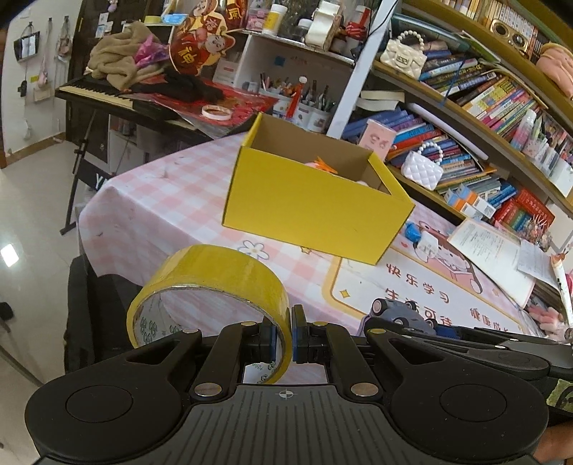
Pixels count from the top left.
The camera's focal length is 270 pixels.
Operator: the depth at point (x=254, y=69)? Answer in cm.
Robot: It's roughly 85.7 cm from the lens.
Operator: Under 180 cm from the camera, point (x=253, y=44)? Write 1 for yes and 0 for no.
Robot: 1
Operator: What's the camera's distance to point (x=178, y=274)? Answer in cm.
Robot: Around 11.1 cm.
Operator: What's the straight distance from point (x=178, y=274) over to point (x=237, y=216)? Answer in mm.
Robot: Somewhere around 242 mm.
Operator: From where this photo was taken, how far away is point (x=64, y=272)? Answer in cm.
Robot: Roughly 91.7 cm from the viewpoint.
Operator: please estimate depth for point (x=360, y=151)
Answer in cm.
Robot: 49.2 cm, roughly.
